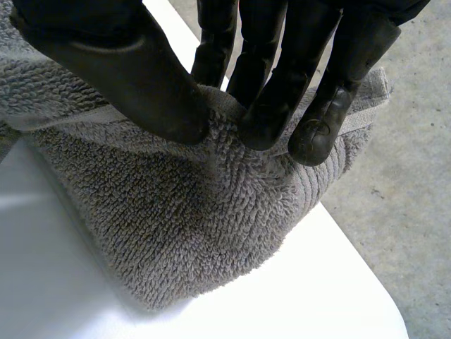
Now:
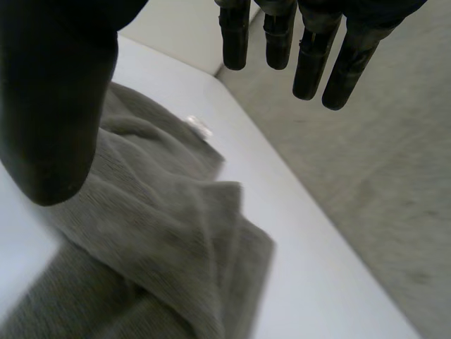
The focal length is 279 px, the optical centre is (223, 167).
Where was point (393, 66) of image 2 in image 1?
out of view
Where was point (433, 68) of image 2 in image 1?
out of view
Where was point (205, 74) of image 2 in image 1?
out of view
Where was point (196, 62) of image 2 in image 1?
out of view
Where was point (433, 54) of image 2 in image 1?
out of view
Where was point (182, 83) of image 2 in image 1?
out of view
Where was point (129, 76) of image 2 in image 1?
out of view
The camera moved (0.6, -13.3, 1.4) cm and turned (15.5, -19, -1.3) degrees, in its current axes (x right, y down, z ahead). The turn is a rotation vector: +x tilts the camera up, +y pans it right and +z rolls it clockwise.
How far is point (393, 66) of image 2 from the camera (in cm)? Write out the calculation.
Same point in image 1: out of view, so can't triangulate
Estimated depth ≈ 58.3 cm
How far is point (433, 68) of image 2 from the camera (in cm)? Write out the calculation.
Same point in image 1: out of view, so can't triangulate
Estimated depth ≈ 53.4 cm
